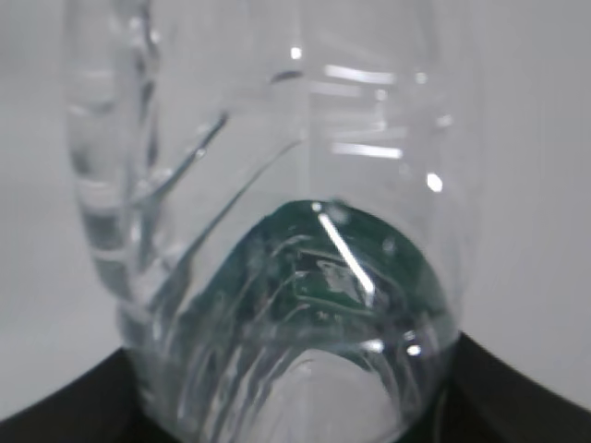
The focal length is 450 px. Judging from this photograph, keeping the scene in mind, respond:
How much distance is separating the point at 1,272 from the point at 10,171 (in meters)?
0.054

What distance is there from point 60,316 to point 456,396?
277 millimetres

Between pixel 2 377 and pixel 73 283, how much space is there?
0.064 m

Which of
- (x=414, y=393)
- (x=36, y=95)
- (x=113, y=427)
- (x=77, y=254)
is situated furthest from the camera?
(x=77, y=254)

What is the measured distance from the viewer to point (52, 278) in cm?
27.4

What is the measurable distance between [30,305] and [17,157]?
0.280ft

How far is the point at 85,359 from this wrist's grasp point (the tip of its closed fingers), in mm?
253

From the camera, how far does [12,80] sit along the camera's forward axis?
0.229m

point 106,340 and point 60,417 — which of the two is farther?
point 106,340

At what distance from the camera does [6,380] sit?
0.252 m

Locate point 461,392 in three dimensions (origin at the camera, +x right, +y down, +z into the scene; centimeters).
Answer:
(2.5, 2.9, 7.1)

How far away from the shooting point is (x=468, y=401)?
0.223 feet

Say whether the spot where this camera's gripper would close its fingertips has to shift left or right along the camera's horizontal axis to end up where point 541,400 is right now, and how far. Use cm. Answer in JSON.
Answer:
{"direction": "right", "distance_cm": 3.8}

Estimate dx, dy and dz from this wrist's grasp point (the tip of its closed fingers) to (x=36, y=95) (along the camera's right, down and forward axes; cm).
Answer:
(-13.8, -8.4, 12.2)

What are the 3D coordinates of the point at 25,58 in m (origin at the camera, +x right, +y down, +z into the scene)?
(-0.140, -0.075, 0.234)

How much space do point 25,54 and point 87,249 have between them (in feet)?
0.409

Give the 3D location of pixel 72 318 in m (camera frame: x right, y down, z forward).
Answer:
(-0.145, 0.074, 0.295)

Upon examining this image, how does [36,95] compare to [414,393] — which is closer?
[414,393]

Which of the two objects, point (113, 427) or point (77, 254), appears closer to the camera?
point (113, 427)

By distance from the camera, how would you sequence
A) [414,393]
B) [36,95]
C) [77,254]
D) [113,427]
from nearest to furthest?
[113,427] < [414,393] < [36,95] < [77,254]

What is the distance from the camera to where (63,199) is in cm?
27.3

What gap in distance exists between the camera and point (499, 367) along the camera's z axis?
79 millimetres

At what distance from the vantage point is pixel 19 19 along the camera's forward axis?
227 millimetres

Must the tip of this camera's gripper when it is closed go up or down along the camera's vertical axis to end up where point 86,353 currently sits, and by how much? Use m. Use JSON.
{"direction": "down", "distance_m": 0.077}

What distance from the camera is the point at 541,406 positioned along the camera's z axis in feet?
0.218

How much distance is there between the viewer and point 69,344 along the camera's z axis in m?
0.296

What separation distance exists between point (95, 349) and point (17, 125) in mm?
167
